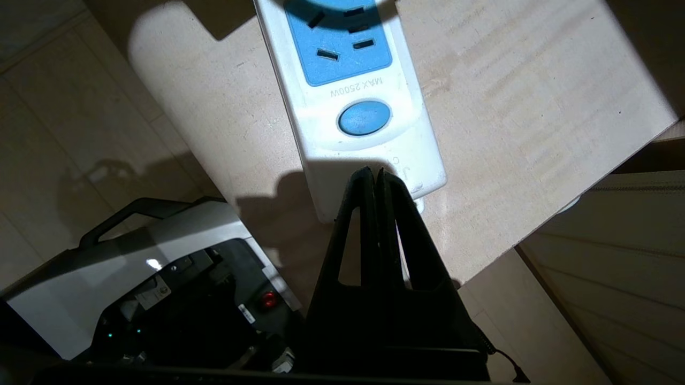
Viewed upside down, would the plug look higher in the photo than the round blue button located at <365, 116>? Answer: No
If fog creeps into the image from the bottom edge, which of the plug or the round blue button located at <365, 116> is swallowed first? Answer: The round blue button
